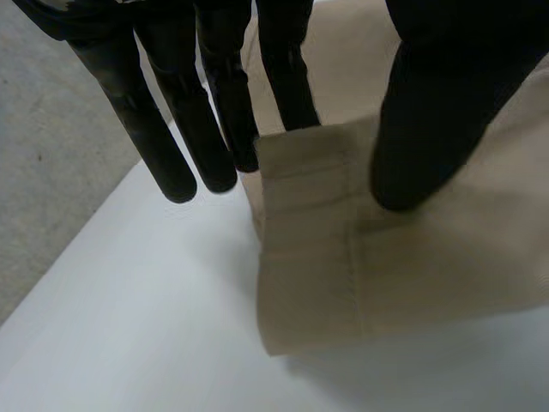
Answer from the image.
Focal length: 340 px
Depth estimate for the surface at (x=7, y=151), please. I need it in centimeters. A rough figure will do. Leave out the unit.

43

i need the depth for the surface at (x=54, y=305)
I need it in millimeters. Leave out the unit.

361

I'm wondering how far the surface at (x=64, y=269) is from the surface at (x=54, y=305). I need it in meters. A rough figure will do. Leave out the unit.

0.07

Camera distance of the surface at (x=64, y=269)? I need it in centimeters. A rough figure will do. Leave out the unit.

42

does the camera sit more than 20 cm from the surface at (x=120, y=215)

yes

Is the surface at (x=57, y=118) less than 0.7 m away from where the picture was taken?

yes

